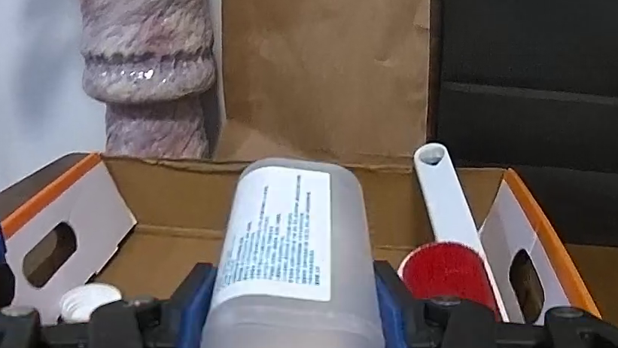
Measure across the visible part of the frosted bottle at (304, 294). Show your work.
True size ≈ 3.5 cm
Edge pixels: (214, 292), (375, 296)
Size in pixels = sqrt((375 - 214)^2 + (296 - 292)^2) = 161 px
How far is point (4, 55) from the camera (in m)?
0.69
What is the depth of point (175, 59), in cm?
50.0
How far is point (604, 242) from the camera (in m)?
0.42
